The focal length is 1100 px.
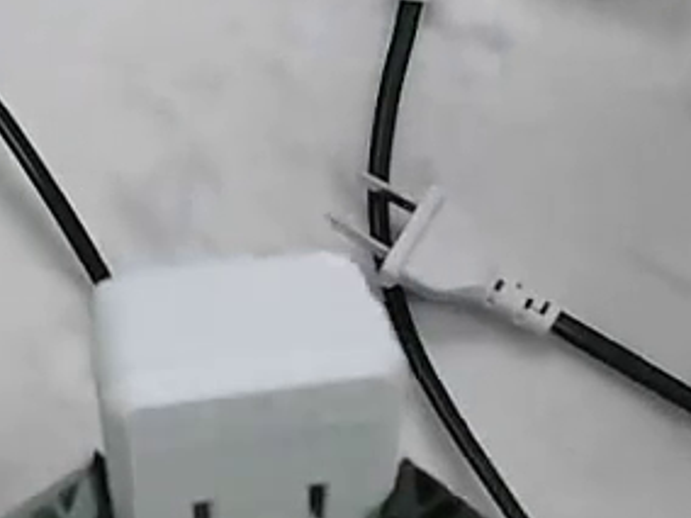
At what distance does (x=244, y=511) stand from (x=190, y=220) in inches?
5.57

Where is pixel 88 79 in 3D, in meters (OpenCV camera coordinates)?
(-0.060, -0.042, 0.254)

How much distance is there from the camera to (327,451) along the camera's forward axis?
11.5cm

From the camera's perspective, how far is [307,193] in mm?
247

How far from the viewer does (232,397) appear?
108 mm

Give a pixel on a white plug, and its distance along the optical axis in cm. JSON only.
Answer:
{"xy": [448, 266], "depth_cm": 24.3}

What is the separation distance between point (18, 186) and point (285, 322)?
0.527 ft

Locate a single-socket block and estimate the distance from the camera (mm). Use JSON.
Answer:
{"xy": [246, 390], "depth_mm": 109}

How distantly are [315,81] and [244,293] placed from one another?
0.134 metres

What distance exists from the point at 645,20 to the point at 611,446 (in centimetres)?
8.8

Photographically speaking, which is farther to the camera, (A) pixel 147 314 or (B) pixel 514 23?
(B) pixel 514 23

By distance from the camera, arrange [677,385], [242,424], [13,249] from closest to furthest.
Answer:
1. [242,424]
2. [677,385]
3. [13,249]

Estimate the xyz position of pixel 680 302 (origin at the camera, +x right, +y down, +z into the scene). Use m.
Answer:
(0.068, 0.009, 0.239)

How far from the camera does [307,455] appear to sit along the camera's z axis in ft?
0.376

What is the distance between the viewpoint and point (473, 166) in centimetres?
24.3

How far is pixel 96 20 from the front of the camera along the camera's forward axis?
253mm

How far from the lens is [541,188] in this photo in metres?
0.242

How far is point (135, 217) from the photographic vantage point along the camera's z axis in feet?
0.830
